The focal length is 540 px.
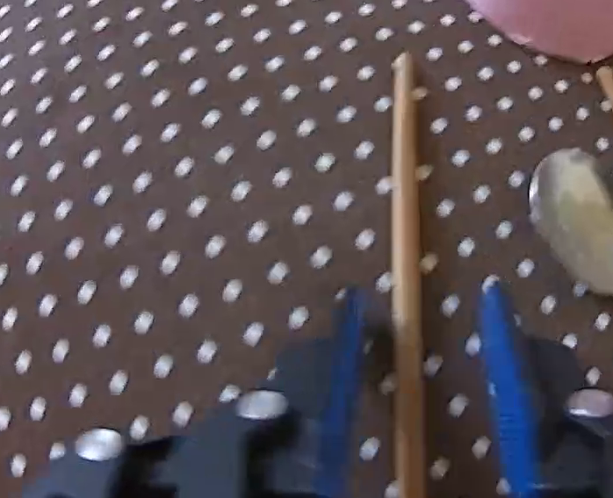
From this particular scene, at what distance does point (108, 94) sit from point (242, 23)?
0.05 meters

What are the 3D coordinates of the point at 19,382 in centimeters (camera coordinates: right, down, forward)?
(-7.3, 3.5, 12.0)

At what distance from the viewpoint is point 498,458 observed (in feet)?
0.39

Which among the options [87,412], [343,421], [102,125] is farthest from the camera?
[102,125]

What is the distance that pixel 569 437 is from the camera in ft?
0.24

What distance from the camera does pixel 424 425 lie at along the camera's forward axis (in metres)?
0.12

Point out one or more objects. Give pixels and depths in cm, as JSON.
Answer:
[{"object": "single wooden chopstick", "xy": [407, 281], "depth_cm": 12.9}]

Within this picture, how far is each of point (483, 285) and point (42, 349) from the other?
11.2cm

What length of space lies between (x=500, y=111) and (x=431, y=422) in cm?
9.1

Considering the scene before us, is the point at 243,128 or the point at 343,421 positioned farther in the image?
the point at 243,128

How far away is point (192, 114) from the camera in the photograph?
0.471 feet

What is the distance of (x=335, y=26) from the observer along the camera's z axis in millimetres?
155

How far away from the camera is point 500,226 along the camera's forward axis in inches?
5.43

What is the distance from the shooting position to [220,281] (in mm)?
129

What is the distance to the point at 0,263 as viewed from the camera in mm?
129

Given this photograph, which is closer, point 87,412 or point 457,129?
point 87,412

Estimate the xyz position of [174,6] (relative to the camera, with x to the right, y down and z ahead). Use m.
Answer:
(-0.045, -0.074, 0.156)
